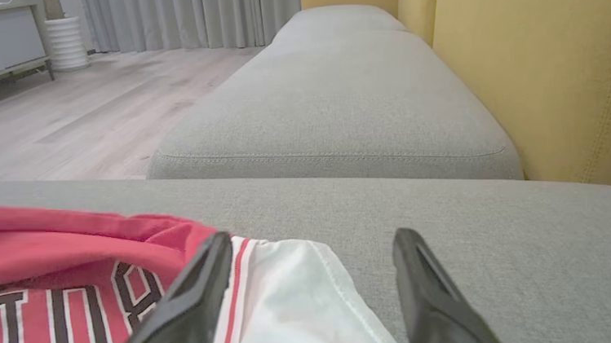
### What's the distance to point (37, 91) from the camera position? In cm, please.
256.5 cm

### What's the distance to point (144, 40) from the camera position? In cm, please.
372.0 cm

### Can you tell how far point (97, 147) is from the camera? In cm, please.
159.0 cm

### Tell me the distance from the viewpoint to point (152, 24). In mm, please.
3655 mm

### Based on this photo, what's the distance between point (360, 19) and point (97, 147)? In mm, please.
1187 mm

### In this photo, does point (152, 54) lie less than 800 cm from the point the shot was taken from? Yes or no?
yes

